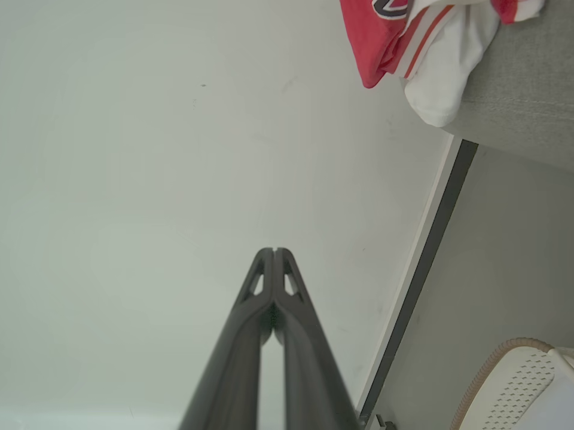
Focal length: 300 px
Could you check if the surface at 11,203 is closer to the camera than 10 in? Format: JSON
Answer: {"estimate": false}
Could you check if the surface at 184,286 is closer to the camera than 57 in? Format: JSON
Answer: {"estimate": true}
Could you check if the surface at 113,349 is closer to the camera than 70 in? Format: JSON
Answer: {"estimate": true}
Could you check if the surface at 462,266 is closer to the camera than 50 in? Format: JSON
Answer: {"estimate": true}
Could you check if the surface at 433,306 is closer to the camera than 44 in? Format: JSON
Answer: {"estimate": true}
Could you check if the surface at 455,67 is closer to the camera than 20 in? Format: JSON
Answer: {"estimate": true}
